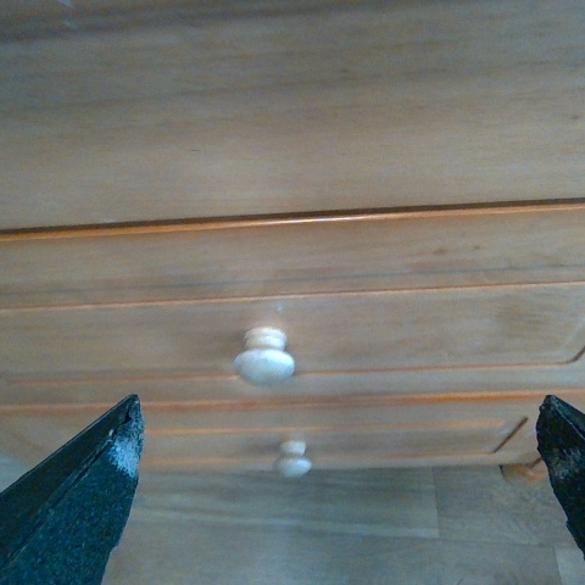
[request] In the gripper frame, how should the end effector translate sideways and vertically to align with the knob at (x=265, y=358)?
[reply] Left 1.8 centimetres; down 4.7 centimetres
